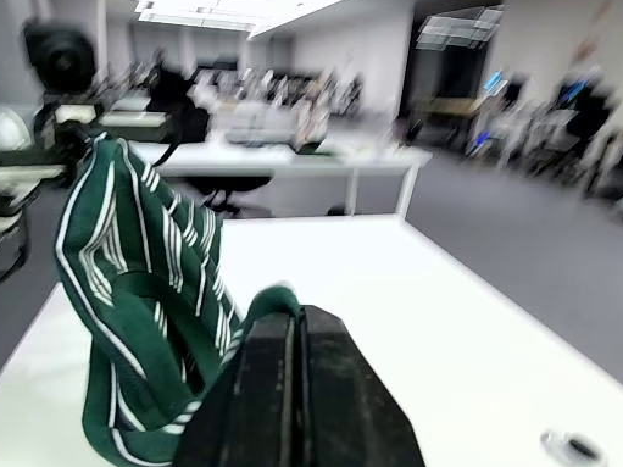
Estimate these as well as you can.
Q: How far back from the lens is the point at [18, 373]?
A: roughly 0.396 m
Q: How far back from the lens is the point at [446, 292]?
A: roughly 0.649 m
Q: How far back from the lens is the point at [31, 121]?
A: roughly 0.333 m
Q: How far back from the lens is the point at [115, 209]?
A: roughly 0.218 m
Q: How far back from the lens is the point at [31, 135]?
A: roughly 0.323 m
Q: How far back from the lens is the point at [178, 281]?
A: roughly 0.243 m
